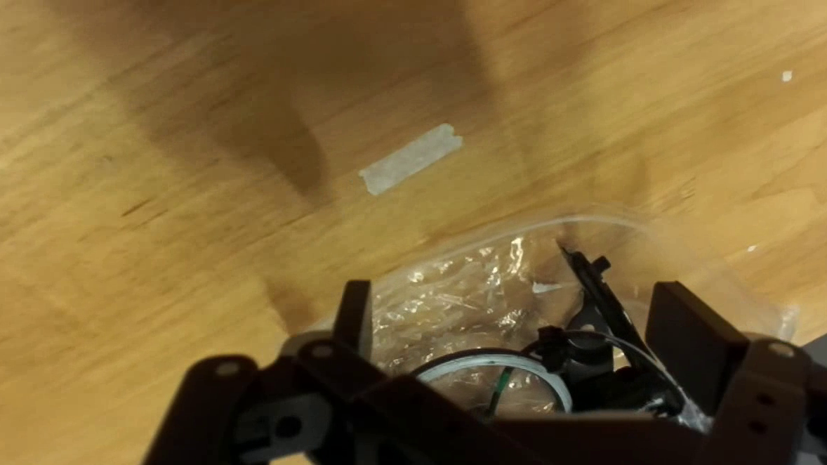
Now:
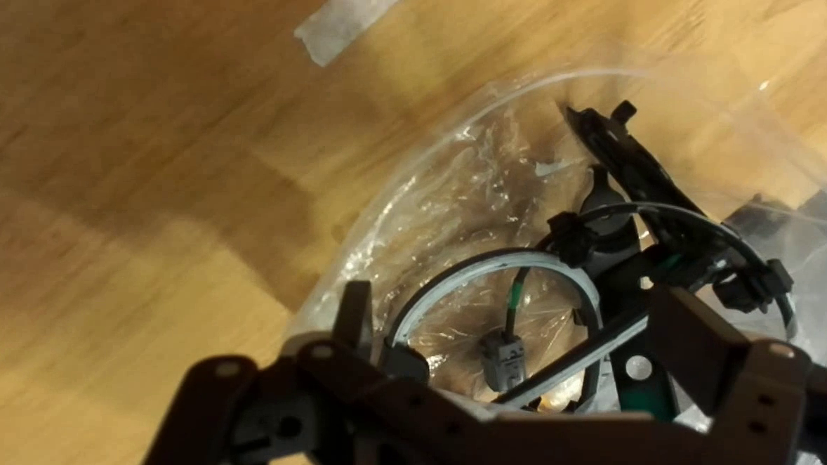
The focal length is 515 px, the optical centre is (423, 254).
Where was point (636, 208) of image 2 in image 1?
[606, 339]
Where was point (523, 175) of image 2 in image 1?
[521, 290]
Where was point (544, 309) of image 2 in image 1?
[526, 398]
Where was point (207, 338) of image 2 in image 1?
hidden
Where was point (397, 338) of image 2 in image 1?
hidden
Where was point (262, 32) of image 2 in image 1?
[337, 170]
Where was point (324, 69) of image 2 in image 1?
[375, 197]
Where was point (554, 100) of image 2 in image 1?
[555, 237]
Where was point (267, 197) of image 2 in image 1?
[314, 275]
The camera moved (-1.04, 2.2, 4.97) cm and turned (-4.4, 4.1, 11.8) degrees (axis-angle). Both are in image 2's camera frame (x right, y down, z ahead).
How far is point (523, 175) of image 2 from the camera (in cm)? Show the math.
Same point in image 1: (521, 290)
Lens distortion: small
With the camera's turn undone = (521, 290) rotated by (4.4, -4.1, -11.8) degrees = (485, 234)
Parallax in y = 234 - 175 = 59 px
Pixels from centre = 234 - 254 = -20 px
Depth = (focal length * move down - pixels from centre * move ahead) / parallax = (515 * 2.2 - (-20) * 4.97) / 59 = (1133 - (-99.4)) / 59 = 1232.4 / 59 = 20.9 cm
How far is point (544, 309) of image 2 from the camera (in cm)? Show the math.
Same point in image 1: (526, 398)
Lens distortion: small
With the camera's turn undone = (526, 398) rotated by (4.4, -4.1, -11.8) degrees = (509, 335)
Parallax in x = 509 - 544 = -35 px
Pixels from centre = 509 - 423 = 86 px
Depth = (focal length * move right - pixels from centre * move ahead) / parallax = (515 * (-1.04) - 86 * 4.97) / (-35) = (-535.6 - 427.42) / (-35) = -963.02 / (-35) = 27.5 cm
